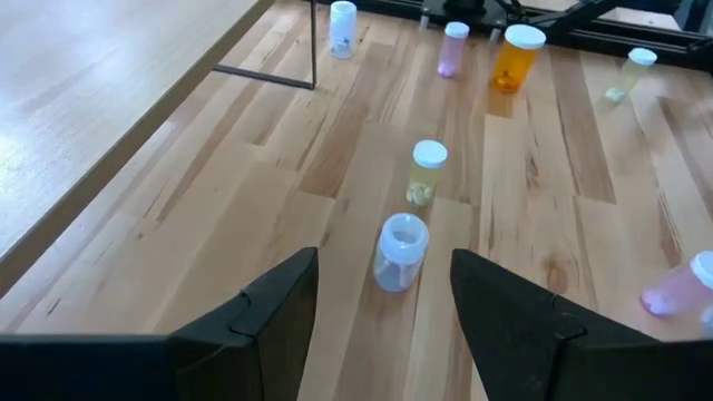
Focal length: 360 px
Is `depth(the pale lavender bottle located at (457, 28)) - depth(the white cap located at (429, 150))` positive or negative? positive
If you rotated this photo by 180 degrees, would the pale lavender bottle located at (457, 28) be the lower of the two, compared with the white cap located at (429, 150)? yes
